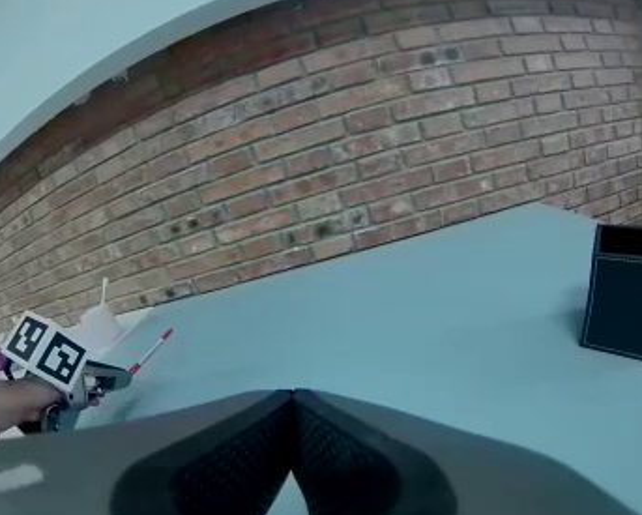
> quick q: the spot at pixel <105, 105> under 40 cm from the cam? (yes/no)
no
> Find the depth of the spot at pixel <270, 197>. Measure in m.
0.710 m
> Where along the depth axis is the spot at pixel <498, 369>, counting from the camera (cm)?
28.4 cm
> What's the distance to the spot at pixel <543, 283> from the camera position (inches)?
15.4 in
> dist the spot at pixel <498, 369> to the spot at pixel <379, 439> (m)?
0.292 m
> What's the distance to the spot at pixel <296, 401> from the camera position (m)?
0.097 m
